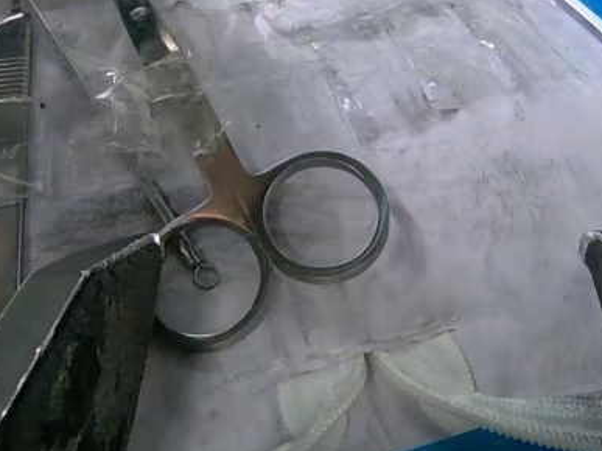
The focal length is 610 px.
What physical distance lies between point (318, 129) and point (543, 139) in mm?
45

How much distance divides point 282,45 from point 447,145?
4.9 centimetres

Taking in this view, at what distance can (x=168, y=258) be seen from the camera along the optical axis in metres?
0.105

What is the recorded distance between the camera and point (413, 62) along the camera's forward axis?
13.5 cm

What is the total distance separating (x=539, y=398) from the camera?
0.088 meters

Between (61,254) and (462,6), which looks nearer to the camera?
(61,254)

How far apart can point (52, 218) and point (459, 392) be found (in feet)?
0.247

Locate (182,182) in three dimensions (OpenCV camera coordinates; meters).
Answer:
(-0.023, -0.008, 0.118)

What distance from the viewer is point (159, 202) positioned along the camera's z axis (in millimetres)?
115

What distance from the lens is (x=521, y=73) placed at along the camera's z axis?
0.131 metres

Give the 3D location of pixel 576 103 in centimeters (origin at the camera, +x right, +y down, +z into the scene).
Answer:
(5.7, -2.5, 12.5)

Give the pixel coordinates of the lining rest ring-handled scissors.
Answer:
(224,198)

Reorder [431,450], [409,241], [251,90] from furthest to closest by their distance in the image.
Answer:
1. [251,90]
2. [409,241]
3. [431,450]

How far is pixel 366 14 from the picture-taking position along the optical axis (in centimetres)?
14.9

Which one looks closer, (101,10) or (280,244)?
(280,244)

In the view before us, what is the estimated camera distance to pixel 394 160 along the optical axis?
11.8 cm

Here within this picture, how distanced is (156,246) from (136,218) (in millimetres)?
16

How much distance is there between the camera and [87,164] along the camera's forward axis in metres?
0.118
